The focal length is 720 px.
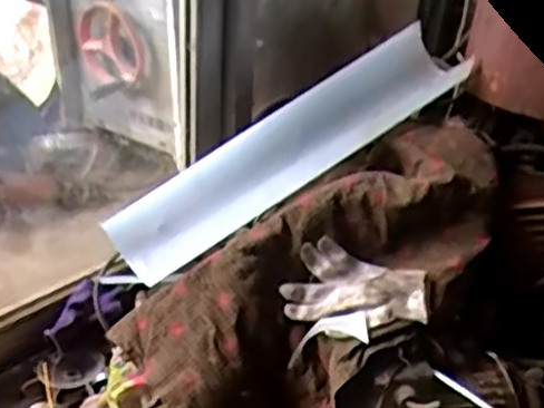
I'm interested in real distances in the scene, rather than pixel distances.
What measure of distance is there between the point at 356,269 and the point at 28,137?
946 millimetres

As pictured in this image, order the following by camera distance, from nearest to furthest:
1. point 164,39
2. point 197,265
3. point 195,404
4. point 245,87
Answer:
1. point 195,404
2. point 197,265
3. point 245,87
4. point 164,39

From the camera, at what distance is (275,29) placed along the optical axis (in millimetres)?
1301

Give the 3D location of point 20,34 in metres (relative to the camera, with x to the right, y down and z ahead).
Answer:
(-0.555, -0.376, 1.608)

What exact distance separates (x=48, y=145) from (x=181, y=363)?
96.9cm

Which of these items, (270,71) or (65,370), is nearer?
(65,370)

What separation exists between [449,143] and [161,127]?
0.677 m

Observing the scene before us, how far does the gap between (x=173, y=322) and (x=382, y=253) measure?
304 mm

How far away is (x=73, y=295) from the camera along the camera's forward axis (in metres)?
1.148

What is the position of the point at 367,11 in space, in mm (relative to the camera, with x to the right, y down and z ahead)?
(241, -486, 1820)

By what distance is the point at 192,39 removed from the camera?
3.700 feet

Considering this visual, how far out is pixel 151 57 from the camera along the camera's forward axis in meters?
1.392

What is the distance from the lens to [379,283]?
3.218 feet

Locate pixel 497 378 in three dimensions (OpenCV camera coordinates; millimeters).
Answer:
(308, 238, 978)

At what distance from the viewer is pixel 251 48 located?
119.6 centimetres

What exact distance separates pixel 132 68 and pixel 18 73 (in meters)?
0.428

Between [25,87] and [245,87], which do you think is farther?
[25,87]

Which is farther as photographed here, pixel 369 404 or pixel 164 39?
pixel 164 39

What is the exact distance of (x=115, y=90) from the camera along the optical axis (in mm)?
1457

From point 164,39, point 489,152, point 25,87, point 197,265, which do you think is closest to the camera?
point 197,265

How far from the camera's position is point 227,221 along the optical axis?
1.081 m

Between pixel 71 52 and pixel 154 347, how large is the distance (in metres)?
0.746

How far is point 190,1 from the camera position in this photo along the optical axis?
3.587 ft
